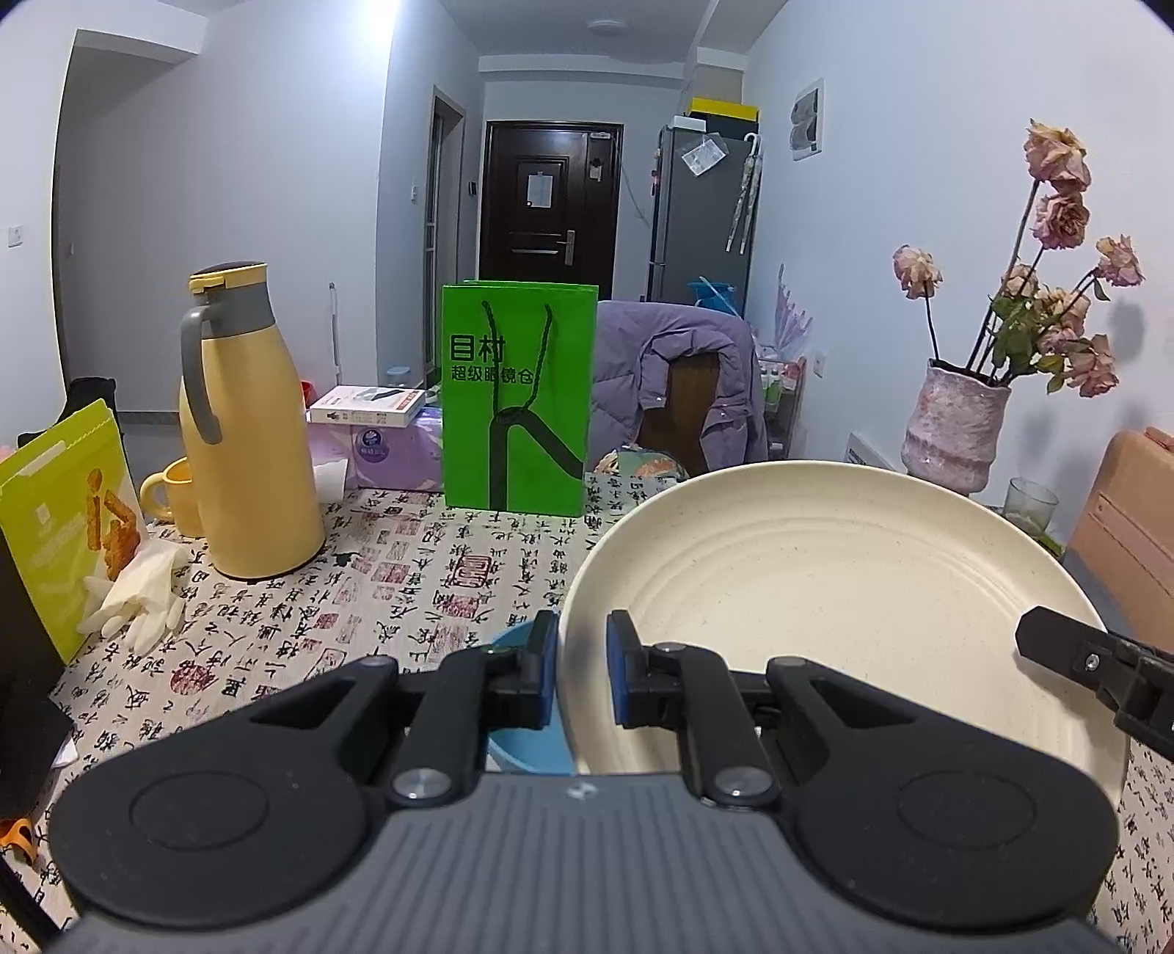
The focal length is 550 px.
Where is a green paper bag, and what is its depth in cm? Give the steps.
Location: (519, 343)
Endpoints: (443, 392), (589, 401)
Span in the image = sqrt((589 - 443)^2 + (401 - 392)^2) = 146 px
Actual span ≈ 17.4 cm
Depth = focal length * actual span / span in the image = 550 * 17.4 / 146 = 65.5 cm
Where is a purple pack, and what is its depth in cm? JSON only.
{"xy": [389, 459], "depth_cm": 69.1}
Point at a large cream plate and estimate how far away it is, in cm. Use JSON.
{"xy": [882, 577], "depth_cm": 19.7}
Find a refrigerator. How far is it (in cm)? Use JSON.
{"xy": [695, 207], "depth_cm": 282.9}
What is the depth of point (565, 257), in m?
4.698
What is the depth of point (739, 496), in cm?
21.6
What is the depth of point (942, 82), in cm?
90.9
